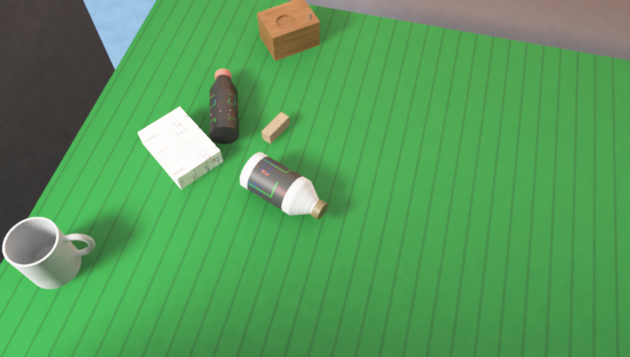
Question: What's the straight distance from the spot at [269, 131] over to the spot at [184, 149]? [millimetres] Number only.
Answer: 150

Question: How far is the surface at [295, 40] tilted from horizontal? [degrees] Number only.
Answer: 90

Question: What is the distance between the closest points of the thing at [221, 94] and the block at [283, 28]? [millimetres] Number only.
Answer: 97

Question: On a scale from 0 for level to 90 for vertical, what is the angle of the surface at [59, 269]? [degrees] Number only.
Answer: 90

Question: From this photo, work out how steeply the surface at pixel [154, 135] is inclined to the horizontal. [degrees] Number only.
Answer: 0

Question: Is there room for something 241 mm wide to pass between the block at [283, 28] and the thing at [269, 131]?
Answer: no

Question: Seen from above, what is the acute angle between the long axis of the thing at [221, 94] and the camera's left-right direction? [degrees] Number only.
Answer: 84

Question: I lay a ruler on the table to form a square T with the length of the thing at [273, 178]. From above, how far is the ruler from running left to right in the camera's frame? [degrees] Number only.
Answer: 55

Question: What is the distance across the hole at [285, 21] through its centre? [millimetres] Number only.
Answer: 38

